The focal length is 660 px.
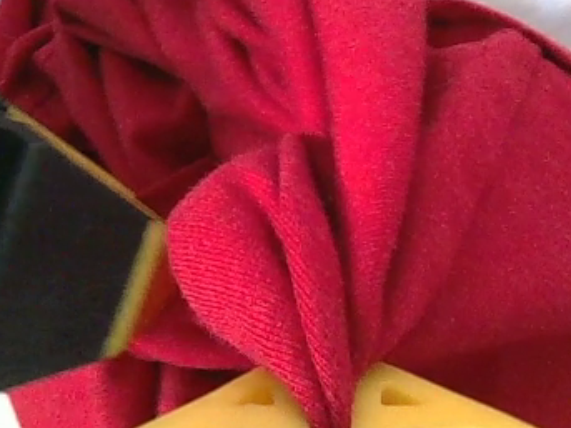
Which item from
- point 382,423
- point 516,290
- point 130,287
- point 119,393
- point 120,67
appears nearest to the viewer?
point 382,423

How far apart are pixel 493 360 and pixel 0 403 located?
0.24 meters

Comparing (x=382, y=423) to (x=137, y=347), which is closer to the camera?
(x=382, y=423)

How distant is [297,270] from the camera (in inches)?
3.53

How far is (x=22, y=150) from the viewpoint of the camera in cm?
12.7

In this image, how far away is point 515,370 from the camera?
125 mm

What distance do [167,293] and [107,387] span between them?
41mm

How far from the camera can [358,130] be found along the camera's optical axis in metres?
0.11

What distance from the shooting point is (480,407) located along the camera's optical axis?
7.7 centimetres

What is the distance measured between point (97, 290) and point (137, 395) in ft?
0.17

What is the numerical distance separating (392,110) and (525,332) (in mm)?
49

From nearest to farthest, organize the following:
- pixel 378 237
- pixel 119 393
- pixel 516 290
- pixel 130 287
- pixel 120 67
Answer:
pixel 378 237
pixel 516 290
pixel 130 287
pixel 119 393
pixel 120 67

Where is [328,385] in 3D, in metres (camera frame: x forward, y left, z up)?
(0.081, -0.005, -0.021)

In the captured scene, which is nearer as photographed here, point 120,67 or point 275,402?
point 275,402

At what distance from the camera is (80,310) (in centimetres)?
14.5

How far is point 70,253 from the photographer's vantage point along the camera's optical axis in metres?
0.14

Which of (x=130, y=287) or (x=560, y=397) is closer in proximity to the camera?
(x=560, y=397)

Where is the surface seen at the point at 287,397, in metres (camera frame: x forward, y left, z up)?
(0.083, 0.000, -0.022)

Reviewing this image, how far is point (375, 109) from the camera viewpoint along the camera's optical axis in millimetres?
113

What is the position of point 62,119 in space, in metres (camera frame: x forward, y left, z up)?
(0.222, 0.075, 0.032)

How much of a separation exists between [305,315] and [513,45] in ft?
0.28

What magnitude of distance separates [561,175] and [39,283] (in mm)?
109

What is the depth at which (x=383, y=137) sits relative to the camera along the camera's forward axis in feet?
0.36
